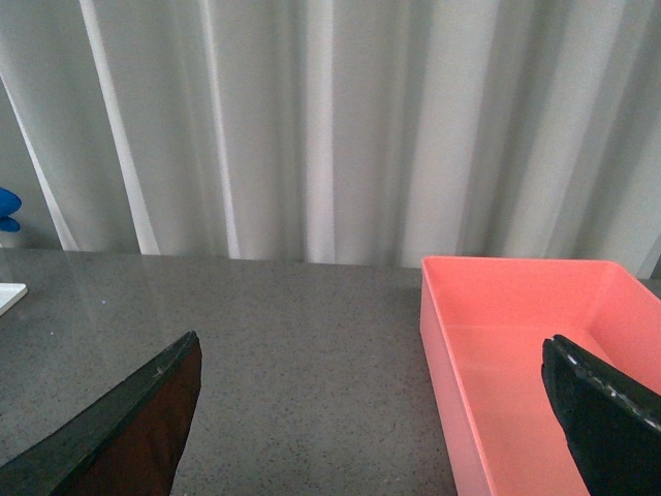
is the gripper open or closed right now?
The gripper is open, with a wide gap between its fingers.
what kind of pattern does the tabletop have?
Fine grey speckles
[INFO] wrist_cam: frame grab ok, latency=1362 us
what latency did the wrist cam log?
The wrist cam logged a latency of 1362 us.
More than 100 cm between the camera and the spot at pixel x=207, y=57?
no
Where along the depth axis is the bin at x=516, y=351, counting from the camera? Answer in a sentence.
Measured from the camera, the bin at x=516, y=351 is 51.1 cm away.
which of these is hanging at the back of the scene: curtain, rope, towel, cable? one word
Curtain
